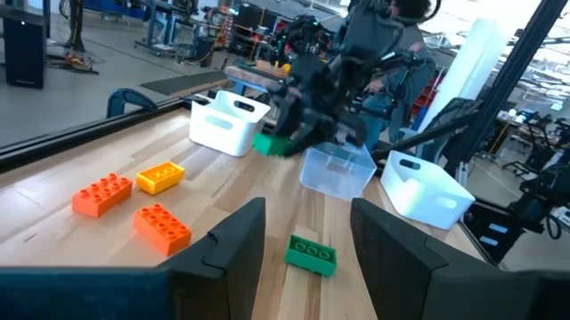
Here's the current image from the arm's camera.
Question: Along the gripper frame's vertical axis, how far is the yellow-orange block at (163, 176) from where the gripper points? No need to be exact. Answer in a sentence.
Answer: Move the gripper 10 cm down.

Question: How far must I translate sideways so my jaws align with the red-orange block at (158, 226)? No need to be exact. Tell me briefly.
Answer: 15 cm left or so.

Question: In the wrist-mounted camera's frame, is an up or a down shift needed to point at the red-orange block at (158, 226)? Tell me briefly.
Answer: Down from the camera's view.

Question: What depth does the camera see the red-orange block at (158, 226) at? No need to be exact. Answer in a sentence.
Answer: It's 32 cm away.

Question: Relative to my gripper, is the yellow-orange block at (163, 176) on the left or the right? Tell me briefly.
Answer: Left.

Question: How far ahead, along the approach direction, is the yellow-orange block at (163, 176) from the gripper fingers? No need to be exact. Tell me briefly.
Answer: Approximately 28 cm.

